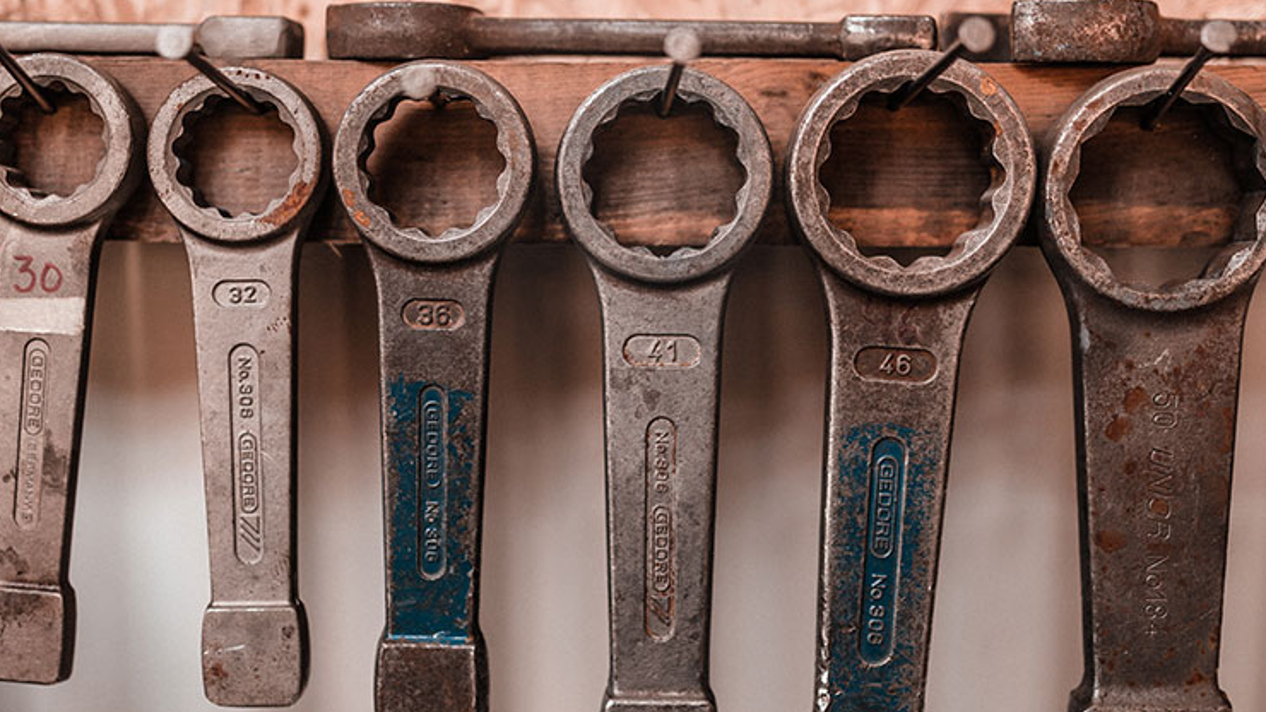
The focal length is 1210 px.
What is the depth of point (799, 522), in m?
0.479
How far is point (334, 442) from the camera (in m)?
0.483
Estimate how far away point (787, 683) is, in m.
0.487
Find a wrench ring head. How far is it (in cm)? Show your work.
Pixel: (967, 245)
Edges: (786, 175), (1034, 177)
Span in pixels = √((1034 - 786)² + (177 - 175)²) = 248 px
True span ≈ 7.3 cm
Distance from the camera = focal length · true span / span in pixels = 1210 · 7.3 / 248 = 35.6 cm
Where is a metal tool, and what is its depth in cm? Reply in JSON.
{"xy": [888, 456], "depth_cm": 37.0}
